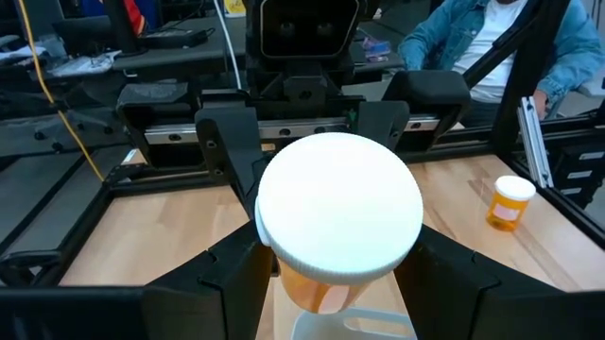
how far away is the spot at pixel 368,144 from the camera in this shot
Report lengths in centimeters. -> roughly 9.2 cm
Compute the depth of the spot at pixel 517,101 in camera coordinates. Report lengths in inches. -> roughly 19.3 in
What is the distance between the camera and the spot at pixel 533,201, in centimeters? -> roughly 44.1 cm
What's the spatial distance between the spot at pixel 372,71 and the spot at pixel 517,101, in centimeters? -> roughly 36.5 cm
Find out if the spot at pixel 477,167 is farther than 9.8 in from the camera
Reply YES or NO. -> YES
